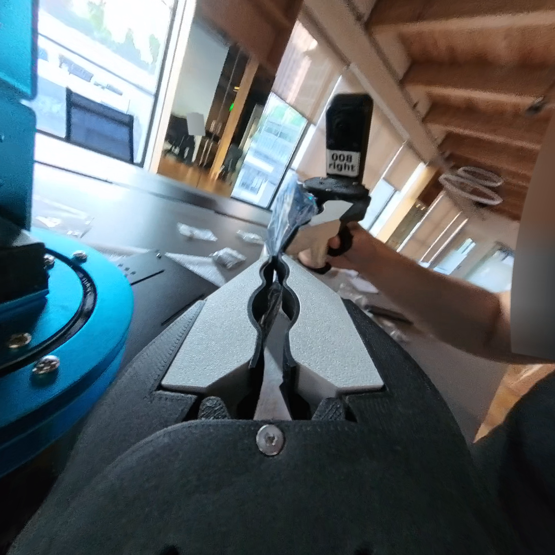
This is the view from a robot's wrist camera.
Tell me the distance from the camera to the surface at (x=497, y=147). [m]

About 4.75 m.

What depth does the camera see the surface at (x=528, y=497) at? [m]

Maybe 0.18 m.

Measure how far the surface at (x=528, y=497) and the surface at (x=325, y=152) are from each other. [m]

Just about 4.65 m.

Tell me the distance from the camera to the surface at (x=187, y=99). [m]

Roughly 2.46 m from the viewpoint.

What's the z-distance of the surface at (x=436, y=42) from the camera? [m]

About 3.25 m from the camera.

